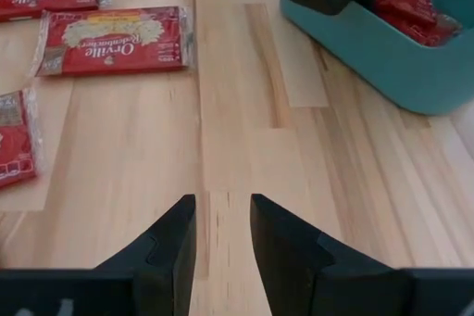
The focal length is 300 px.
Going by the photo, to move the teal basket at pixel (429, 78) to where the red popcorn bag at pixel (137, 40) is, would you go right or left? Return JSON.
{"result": "left"}
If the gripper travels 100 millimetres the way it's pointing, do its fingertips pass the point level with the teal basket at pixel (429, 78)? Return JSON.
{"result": false}
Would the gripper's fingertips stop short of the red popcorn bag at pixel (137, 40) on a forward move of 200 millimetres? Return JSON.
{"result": true}
